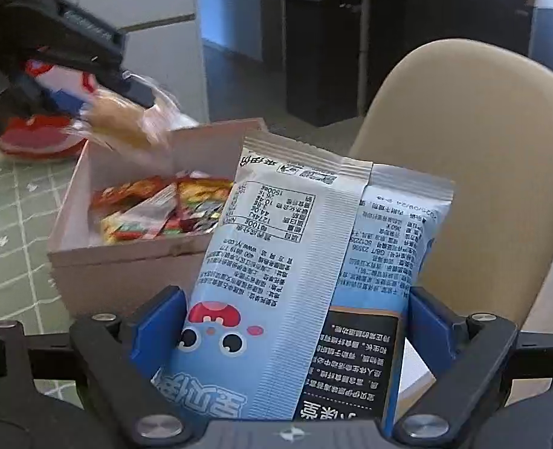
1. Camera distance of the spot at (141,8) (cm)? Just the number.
141
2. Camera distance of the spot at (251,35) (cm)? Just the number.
336
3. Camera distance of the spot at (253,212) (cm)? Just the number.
14
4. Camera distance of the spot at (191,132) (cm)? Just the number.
48
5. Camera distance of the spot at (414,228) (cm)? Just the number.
13
